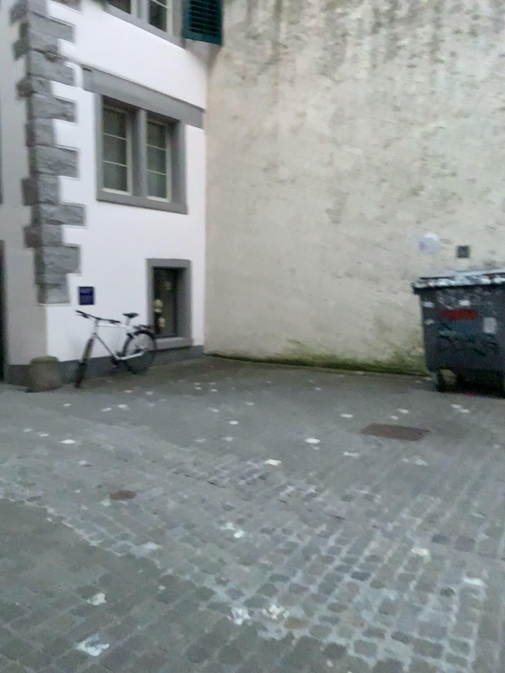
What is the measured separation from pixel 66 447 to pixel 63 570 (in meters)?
2.34

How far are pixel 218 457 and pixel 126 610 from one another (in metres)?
2.21

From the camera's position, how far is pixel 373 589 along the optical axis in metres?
2.51

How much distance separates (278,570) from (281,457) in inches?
70.4

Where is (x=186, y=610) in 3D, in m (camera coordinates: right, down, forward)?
(-0.27, 1.16, 2.32)

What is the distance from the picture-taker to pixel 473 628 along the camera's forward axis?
223cm

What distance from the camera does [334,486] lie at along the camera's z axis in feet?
12.4

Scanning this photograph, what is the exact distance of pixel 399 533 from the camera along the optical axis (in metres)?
3.07

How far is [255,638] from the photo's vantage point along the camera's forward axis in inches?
84.4

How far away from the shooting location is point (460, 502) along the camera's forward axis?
11.4 ft

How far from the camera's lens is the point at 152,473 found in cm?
414

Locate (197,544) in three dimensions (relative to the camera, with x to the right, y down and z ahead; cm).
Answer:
(-29, 113, 295)

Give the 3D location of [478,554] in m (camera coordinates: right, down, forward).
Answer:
(1.15, 1.14, 2.84)

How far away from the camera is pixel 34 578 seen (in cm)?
257

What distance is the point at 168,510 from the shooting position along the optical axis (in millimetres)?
3426
